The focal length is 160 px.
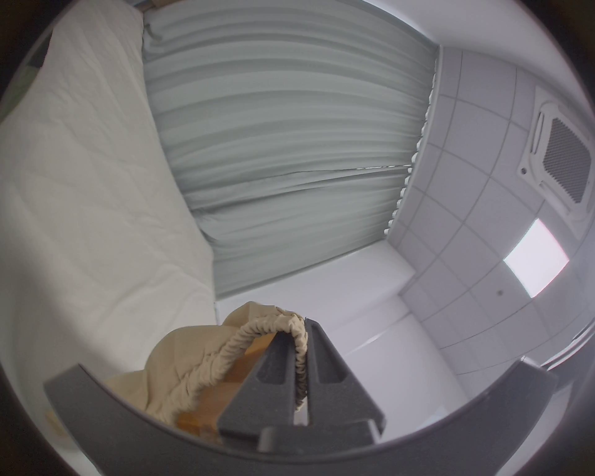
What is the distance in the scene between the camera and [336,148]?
125.7 cm

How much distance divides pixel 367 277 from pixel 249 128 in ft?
7.24

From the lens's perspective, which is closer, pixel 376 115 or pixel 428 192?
pixel 376 115

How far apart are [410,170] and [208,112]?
2.29 m

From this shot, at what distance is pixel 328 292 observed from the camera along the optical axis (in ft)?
6.60

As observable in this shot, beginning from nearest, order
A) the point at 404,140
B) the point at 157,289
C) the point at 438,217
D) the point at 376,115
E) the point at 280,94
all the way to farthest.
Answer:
the point at 157,289, the point at 280,94, the point at 376,115, the point at 404,140, the point at 438,217

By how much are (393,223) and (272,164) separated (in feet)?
7.01

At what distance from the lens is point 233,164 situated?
1.07m

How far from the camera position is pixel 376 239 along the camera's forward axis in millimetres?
2485

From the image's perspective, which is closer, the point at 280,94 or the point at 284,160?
the point at 280,94

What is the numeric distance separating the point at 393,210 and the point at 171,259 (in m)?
2.60

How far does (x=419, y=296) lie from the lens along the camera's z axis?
2.09 m

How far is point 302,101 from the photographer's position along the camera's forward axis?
91.1cm

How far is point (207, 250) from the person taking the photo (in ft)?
4.36

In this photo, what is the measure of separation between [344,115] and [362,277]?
195.7 centimetres

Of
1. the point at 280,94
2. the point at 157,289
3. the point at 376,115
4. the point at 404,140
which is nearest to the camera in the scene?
the point at 157,289

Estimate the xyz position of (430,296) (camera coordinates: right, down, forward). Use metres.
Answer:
(1.990, 0.865, 1.892)

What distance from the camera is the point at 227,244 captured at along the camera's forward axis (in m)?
1.46

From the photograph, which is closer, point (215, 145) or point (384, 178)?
point (215, 145)

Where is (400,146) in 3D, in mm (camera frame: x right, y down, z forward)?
(1149, -1031, 1457)

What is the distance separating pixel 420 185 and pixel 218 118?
2.31 m

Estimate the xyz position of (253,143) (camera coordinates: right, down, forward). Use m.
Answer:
(-0.311, -0.671, 1.007)

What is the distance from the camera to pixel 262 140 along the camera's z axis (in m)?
1.02
